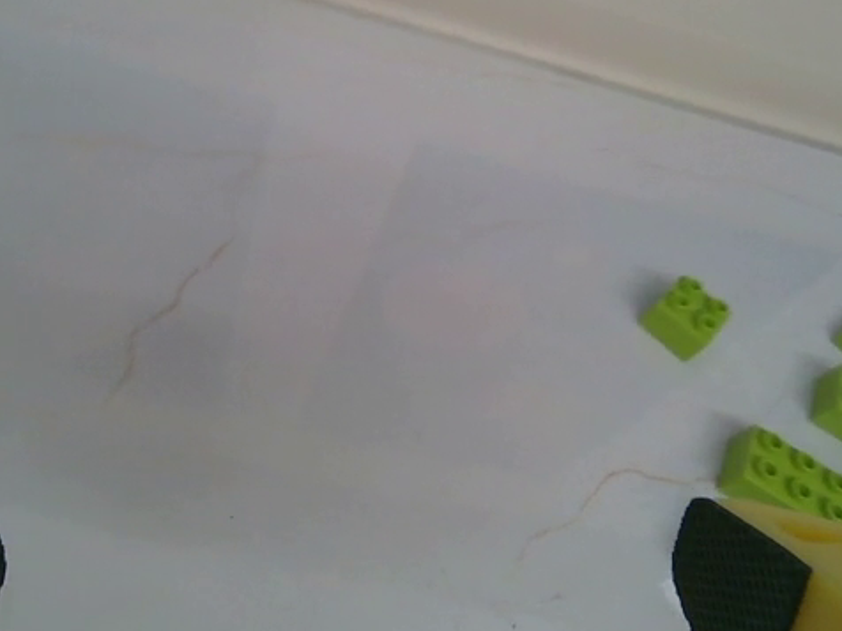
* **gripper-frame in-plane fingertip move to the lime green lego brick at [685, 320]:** Right 18 centimetres, then down 10 centimetres.
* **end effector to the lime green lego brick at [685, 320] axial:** 24 centimetres.
